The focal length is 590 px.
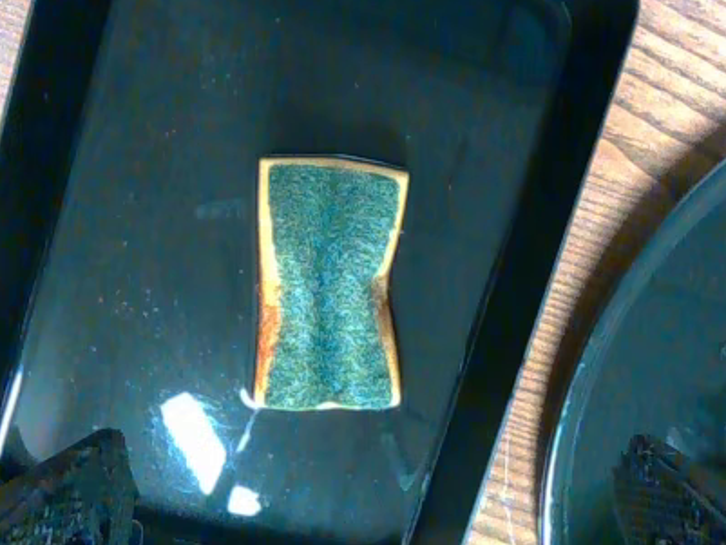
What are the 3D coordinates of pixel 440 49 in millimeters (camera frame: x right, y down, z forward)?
(31, -88, 230)

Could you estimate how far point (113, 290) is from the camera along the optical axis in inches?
9.10

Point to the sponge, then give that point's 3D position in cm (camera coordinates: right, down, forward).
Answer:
(332,283), at (-1.1, 0.4, 21.9)

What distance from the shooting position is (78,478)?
81mm

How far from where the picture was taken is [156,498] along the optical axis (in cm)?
24.3

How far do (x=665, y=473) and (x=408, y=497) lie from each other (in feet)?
0.605

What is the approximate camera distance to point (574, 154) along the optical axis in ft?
0.711

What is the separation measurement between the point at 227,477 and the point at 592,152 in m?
0.190

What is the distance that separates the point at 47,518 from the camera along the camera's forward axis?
0.243ft

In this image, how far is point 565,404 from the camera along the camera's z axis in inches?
9.34

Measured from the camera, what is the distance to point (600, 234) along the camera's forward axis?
9.70 inches

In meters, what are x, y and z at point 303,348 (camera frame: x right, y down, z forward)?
(-0.022, 0.028, 0.220)

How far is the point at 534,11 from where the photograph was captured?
231 mm

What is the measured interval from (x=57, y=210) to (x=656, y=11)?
0.253 m

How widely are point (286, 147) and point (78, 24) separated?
0.083 meters
